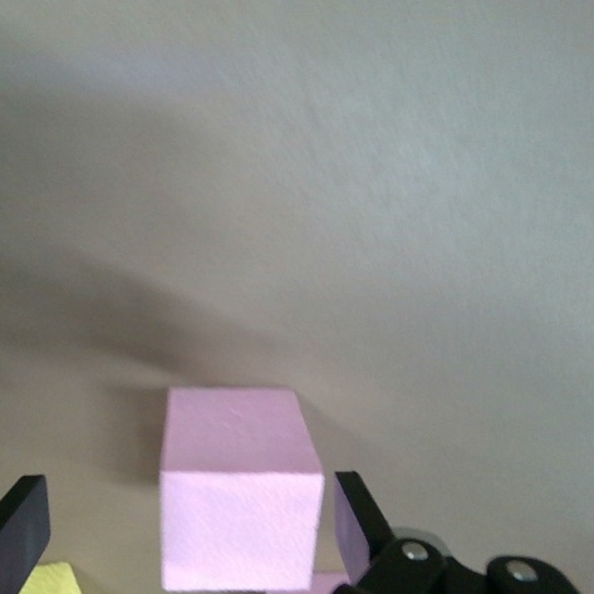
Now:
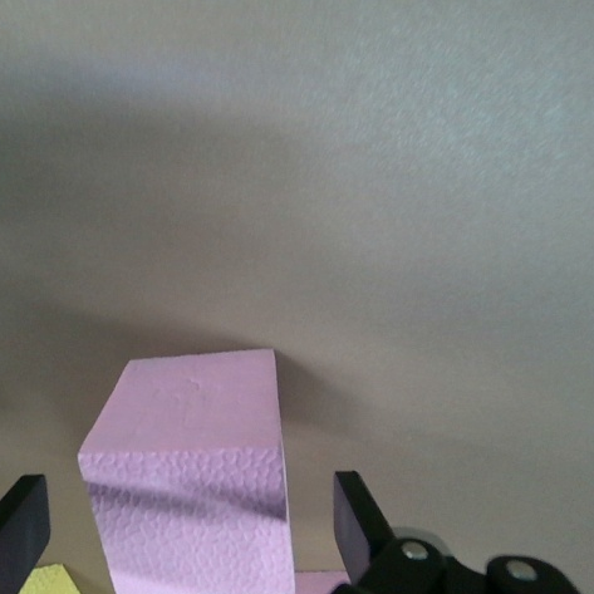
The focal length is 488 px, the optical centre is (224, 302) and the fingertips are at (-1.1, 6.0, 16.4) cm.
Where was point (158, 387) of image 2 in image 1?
[208, 417]
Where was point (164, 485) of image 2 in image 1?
[230, 499]
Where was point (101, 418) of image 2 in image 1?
[169, 441]
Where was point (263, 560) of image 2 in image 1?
[290, 561]
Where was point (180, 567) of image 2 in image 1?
[224, 565]
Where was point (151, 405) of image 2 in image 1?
[207, 432]
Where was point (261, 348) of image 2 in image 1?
[282, 386]
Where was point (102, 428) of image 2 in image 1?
[174, 451]
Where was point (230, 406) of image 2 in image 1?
[273, 438]
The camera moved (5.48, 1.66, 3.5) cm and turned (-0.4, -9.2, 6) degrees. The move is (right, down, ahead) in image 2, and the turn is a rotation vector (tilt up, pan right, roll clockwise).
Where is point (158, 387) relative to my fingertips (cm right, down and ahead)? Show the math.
Match in image 1: (208, 417)
Lens distortion: small
Corrected for the turn = (208, 417) rotated by (0.4, 9.2, -6) degrees = (299, 411)
Parallax in x = 299 - 158 = 141 px
Pixels from centre = 299 - 224 = 75 px
Depth = (focal length * move right - pixels from centre * move ahead) / parallax = (488 * 5.48 - 75 * 3.5) / 141 = (2674.24 - 262.5) / 141 = 2411.74 / 141 = 17.1 cm
Right of the camera = (x - centre x) * depth / focal length = (158 - 224) * 17.1 / 488 = -2.3 cm
Down from the camera = (y - centre y) * depth / focal length = (387 - 302) * 17.1 / 488 = 3.0 cm
From the fingertips = (right, down, depth) - fingertips = (-2.3, 3.0, 17.1) - (-1.1, 6.0, 16.4) = (-1.2, -3.0, 0.7) cm
Would closing now pinch that exact spot? no
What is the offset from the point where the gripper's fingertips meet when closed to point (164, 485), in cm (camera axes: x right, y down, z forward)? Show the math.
Match in image 1: (230, 499)
Lens distortion: small
Corrected for the turn = (230, 499) rotated by (0.4, 9.2, -6) degrees = (330, 493)
Parallax in x = 330 - 164 = 166 px
Pixels from centre = 330 - 224 = 106 px
Depth = (focal length * move right - pixels from centre * move ahead) / parallax = (488 * 5.48 - 106 * 3.5) / 166 = (2674.24 - 371) / 166 = 2303.24 / 166 = 13.9 cm
Right of the camera = (x - centre x) * depth / focal length = (164 - 224) * 13.9 / 488 = -1.7 cm
Down from the camera = (y - centre y) * depth / focal length = (485 - 302) * 13.9 / 488 = 5.2 cm
From the fingertips = (right, down, depth) - fingertips = (-1.7, 5.2, 13.9) - (-1.1, 6.0, 16.4) = (-0.6, -0.8, -2.5) cm
Would closing now pinch that exact spot? yes
